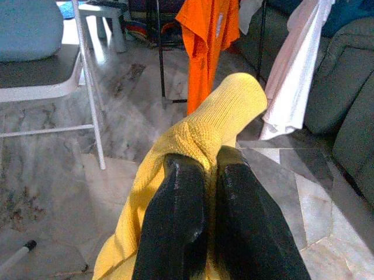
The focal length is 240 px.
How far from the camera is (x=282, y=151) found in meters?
1.099

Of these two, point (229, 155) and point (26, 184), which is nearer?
point (229, 155)

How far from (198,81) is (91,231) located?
0.599 metres

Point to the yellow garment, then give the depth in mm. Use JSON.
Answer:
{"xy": [204, 129], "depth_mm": 80}

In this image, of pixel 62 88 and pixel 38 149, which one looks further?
pixel 38 149

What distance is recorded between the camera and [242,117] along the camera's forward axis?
95 millimetres

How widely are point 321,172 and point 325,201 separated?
0.150m

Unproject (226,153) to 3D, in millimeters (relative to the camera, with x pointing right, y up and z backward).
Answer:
(13, -5, -85)

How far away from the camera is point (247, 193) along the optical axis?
0.062 m

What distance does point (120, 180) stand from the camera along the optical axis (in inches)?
36.08

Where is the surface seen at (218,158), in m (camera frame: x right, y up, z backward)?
(0.010, -0.007, -0.080)

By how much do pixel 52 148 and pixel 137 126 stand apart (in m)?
0.372

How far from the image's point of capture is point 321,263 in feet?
2.524

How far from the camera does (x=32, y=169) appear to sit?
0.917 meters

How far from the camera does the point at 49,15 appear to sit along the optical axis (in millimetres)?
750

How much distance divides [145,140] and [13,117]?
63.8cm

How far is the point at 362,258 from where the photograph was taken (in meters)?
0.792

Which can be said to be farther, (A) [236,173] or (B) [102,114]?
(B) [102,114]
